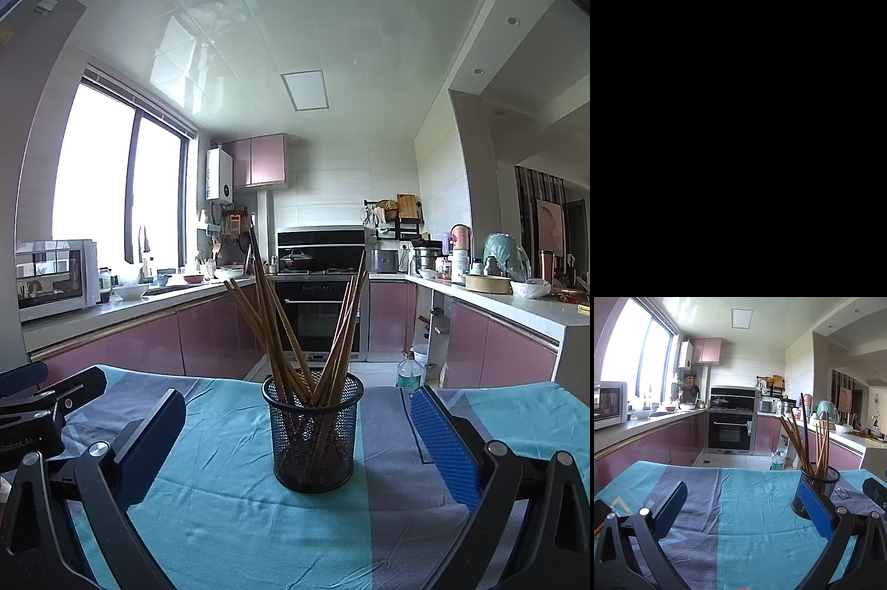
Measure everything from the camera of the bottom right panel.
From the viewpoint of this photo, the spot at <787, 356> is 2.42m away.
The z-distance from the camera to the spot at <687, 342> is 1.87m.
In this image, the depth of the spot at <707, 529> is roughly 0.20m.
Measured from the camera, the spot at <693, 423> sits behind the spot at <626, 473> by 1.44m.
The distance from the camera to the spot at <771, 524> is 0.23m.
